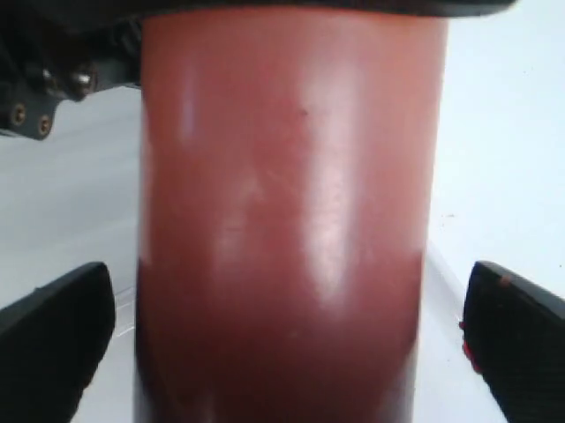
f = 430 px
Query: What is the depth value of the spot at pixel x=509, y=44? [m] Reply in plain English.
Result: The distance from the camera to the spot at pixel x=509, y=44 is 0.318 m.
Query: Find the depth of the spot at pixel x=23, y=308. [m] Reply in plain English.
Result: Along the camera's viewing axis, the spot at pixel x=23, y=308 is 0.088 m out.
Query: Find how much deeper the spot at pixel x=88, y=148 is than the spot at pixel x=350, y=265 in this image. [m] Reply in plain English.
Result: Subtracting the depth of the spot at pixel x=350, y=265 from that of the spot at pixel x=88, y=148 gives 0.176 m.
